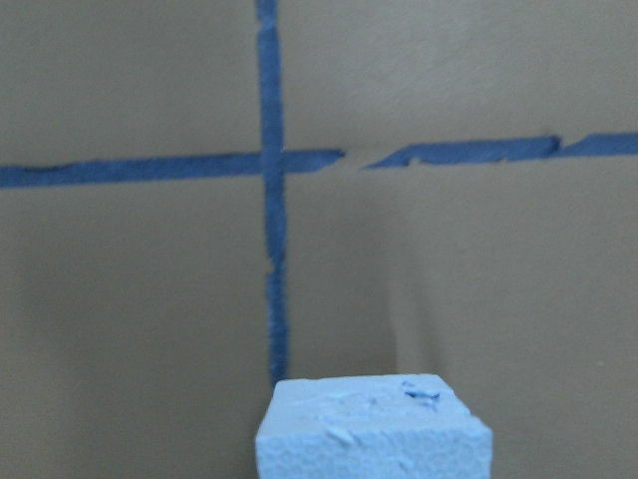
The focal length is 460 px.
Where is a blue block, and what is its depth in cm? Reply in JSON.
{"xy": [402, 426], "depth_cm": 12.6}
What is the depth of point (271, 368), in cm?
19.9
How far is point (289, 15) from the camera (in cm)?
20.7
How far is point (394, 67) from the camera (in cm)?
20.6
